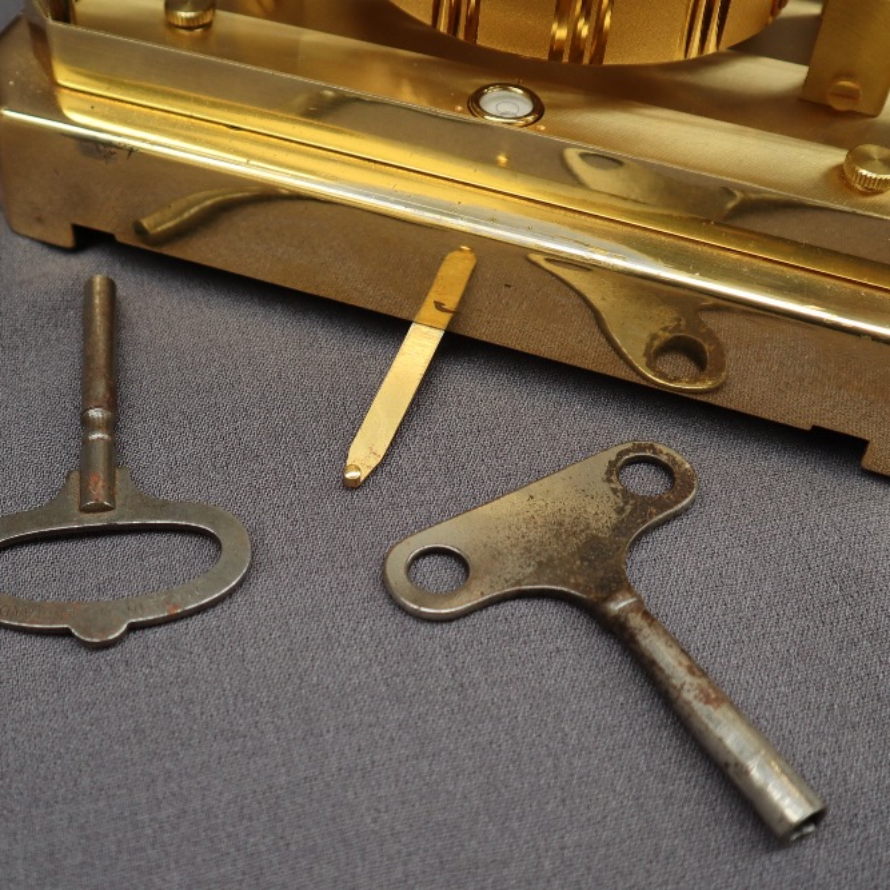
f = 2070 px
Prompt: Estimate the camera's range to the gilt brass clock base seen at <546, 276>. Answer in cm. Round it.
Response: 34

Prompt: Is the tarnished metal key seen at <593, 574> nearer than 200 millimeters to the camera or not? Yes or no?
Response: No

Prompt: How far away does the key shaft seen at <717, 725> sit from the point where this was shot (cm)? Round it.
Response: 30

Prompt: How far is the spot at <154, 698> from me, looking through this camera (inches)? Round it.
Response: 12

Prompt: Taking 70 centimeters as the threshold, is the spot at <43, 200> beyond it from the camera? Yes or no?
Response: No

